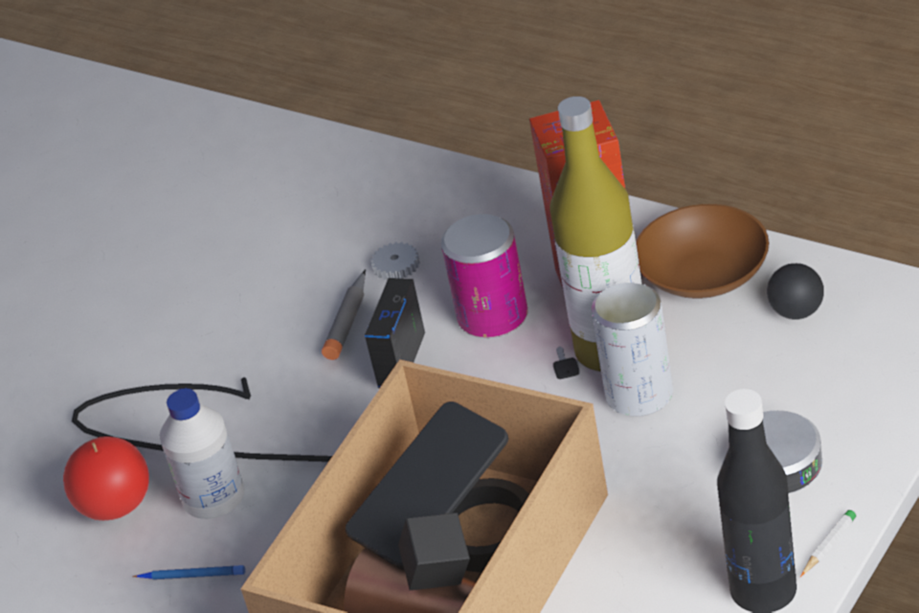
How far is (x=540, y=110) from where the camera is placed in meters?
4.02

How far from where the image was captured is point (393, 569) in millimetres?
2048

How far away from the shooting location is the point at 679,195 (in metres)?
3.79

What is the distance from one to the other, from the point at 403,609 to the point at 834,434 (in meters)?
0.46

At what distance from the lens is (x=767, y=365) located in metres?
2.28

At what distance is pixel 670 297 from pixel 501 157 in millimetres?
1588

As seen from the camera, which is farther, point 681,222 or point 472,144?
point 472,144

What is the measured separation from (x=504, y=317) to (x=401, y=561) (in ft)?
1.28

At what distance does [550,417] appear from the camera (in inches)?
84.02

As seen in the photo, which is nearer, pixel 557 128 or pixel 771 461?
pixel 771 461

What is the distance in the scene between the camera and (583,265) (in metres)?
2.22

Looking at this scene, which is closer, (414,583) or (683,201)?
(414,583)

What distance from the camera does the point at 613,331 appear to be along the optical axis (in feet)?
7.16

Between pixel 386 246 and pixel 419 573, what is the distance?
1.895ft

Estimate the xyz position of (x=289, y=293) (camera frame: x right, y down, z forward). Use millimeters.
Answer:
(-181, -14, 2477)

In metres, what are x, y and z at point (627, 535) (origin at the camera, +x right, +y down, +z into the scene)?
(0.154, 0.211, 2.140)

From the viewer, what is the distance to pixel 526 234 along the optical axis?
2.49 metres
